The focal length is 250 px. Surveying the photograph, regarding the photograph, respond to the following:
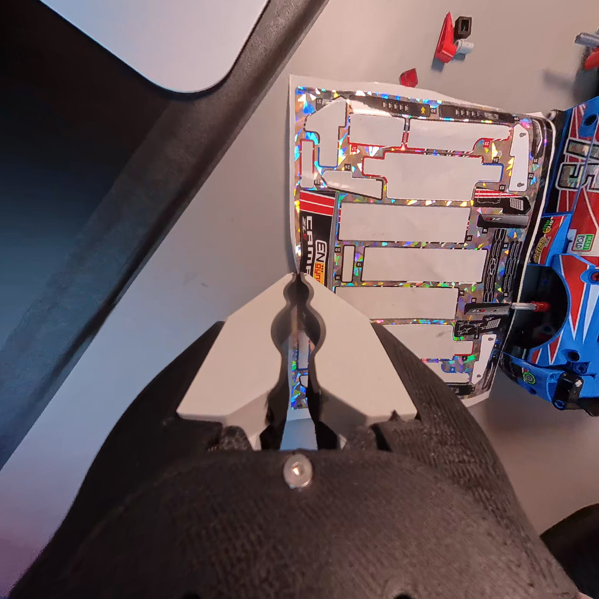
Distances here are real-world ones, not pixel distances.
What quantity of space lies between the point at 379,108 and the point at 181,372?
167 millimetres

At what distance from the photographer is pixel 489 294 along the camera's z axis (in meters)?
0.172

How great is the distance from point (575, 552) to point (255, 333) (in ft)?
1.293

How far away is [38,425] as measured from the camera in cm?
14.9

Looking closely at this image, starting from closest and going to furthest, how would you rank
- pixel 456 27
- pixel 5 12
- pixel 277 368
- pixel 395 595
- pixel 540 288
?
1. pixel 395 595
2. pixel 277 368
3. pixel 5 12
4. pixel 456 27
5. pixel 540 288

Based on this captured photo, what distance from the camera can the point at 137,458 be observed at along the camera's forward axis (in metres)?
0.055

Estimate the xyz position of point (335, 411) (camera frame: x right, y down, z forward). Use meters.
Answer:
(0.010, 0.031, 0.069)

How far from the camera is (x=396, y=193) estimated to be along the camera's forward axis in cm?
15.2

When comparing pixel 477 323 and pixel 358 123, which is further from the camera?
pixel 477 323

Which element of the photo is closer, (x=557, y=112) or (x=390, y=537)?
(x=390, y=537)

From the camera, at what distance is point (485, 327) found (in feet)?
0.583

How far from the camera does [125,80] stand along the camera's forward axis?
0.123 meters

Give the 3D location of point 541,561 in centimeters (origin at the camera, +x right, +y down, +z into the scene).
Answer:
(4.1, 4.4, 4.3)

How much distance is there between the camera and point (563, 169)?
0.157m

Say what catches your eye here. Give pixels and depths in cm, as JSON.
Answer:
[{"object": "lego car", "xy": [564, 259], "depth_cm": 15.1}, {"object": "holographic sticker sheet", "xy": [405, 226], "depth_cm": 15.7}]

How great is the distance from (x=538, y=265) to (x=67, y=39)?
0.297 meters

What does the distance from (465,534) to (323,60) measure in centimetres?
19.3

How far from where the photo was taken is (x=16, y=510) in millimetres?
158
